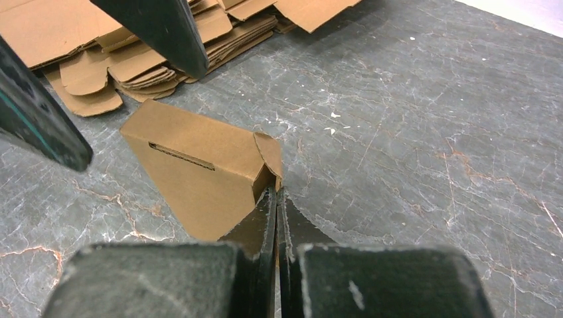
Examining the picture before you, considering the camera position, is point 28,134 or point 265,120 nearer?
point 28,134

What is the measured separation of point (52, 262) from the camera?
0.804 ft

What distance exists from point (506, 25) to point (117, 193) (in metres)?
0.575

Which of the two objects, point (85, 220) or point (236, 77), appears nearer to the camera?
point (85, 220)

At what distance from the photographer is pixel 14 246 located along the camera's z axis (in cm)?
25.5

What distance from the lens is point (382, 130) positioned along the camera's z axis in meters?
0.316

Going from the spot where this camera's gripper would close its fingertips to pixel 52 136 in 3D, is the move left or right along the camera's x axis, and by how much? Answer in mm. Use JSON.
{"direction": "left", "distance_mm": 73}

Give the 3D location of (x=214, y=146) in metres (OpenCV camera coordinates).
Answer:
(-0.032, -0.007, 0.141)

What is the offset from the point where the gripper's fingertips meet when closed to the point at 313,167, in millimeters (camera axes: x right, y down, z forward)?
(36, -9, 142)

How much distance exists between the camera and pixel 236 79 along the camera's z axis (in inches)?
15.02

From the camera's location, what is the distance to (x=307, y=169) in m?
0.290

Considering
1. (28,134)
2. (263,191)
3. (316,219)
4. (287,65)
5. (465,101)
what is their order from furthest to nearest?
1. (287,65)
2. (465,101)
3. (316,219)
4. (263,191)
5. (28,134)

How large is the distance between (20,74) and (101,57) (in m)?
0.370

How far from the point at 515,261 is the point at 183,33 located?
0.957ft

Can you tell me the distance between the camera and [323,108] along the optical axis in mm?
341

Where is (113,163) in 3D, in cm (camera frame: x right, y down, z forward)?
(-17.9, 0.4, 30.7)

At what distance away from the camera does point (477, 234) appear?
242 millimetres

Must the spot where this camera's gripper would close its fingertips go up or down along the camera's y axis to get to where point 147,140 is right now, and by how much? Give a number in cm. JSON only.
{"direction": "up", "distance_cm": 2.7}

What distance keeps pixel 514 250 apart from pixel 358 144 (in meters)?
0.160

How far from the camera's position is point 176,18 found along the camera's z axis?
14.6 cm

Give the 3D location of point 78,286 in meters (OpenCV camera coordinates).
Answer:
(-0.022, 0.014, 0.031)

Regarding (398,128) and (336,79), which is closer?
(398,128)

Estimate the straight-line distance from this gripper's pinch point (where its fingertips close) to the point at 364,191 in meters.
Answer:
0.148

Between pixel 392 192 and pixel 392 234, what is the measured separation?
42 millimetres

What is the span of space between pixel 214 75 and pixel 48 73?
23.8cm

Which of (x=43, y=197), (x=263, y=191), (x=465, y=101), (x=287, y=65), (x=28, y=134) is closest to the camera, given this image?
(x=28, y=134)

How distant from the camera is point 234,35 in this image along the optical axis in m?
0.390
